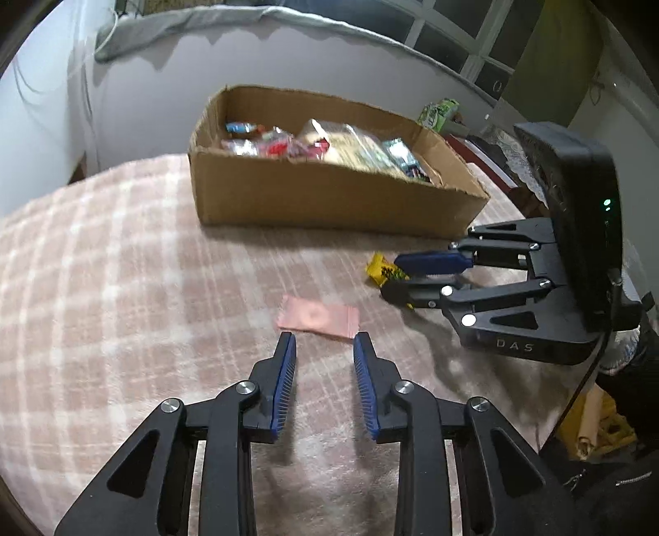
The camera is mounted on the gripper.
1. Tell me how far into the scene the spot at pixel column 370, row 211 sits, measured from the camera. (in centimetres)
Approx. 19 cm
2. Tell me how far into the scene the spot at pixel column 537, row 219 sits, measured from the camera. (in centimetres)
Approx. 14 cm
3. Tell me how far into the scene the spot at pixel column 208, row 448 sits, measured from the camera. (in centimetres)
Approx. 5 cm
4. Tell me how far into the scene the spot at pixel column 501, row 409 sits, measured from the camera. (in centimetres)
Approx. 14 cm
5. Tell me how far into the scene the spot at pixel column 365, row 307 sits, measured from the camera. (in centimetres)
Approx. 17 cm
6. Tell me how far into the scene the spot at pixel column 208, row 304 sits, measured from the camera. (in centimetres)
Approx. 14 cm
